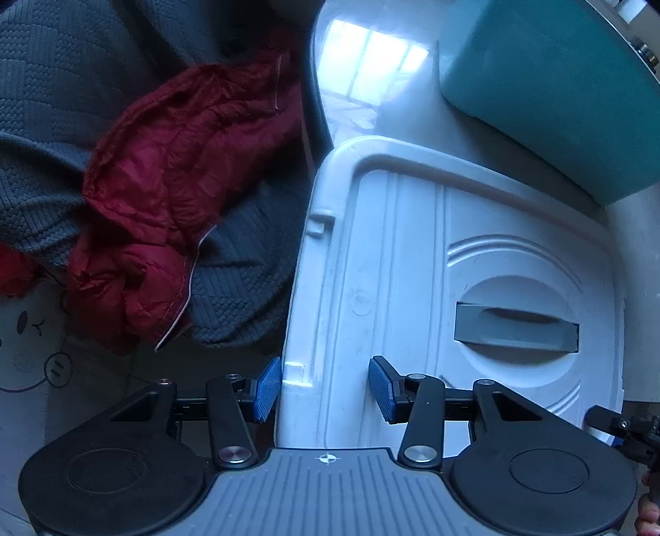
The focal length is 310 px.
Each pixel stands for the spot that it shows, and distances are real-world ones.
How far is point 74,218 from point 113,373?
417 mm

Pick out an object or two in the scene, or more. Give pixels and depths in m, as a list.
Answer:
- grey handle (516, 331): 0.185 m
- crumpled red garment (186, 186): 0.451 m
- teal box (564, 93): 0.177 m
- white storage box (417, 249): 0.184 m

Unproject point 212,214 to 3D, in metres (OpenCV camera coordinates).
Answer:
(-0.184, -0.086, 0.466)

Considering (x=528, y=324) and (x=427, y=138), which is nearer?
(x=528, y=324)

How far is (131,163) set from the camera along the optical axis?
1.305 feet

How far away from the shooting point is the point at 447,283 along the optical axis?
0.183 meters

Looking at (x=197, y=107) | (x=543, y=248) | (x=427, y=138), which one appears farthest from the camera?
(x=197, y=107)

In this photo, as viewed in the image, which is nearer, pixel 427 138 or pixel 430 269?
pixel 430 269

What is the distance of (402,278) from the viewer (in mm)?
176

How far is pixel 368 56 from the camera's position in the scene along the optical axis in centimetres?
26.8

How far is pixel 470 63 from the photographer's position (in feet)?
0.700

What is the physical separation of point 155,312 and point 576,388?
1.573 feet

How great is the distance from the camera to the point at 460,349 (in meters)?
0.174

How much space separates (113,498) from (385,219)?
0.180 metres

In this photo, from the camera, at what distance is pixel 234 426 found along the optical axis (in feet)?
0.223

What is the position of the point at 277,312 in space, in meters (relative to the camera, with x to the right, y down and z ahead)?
(-0.082, 0.068, 0.484)

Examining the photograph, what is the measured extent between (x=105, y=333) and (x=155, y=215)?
223mm

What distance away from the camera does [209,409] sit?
0.075 m
